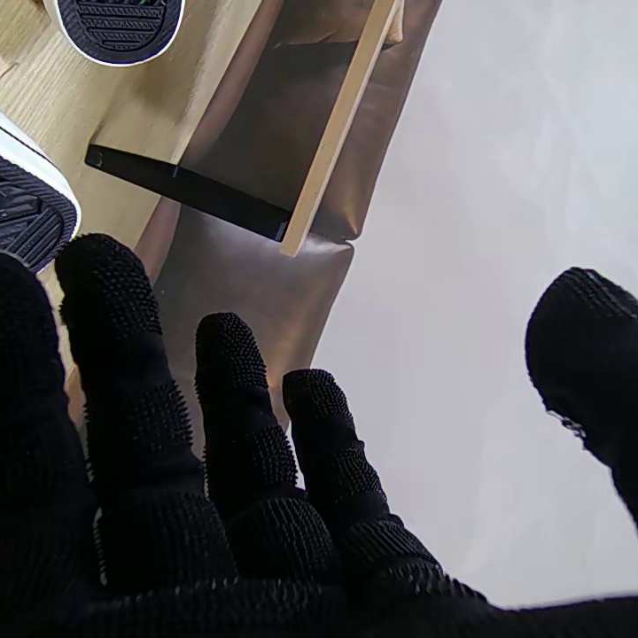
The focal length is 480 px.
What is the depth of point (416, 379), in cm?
50.5
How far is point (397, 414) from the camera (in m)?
0.498
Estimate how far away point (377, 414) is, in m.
0.498
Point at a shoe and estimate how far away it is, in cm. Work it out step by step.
Position in the image: (121, 32)
Edge pixels: (65, 33), (175, 33)
Apparent size = 175 - 65 = 110 px
Real size ≈ 5.5 cm
Depth = focal length * real size / apparent size = 480 * 5.5 / 110 = 24.0 cm
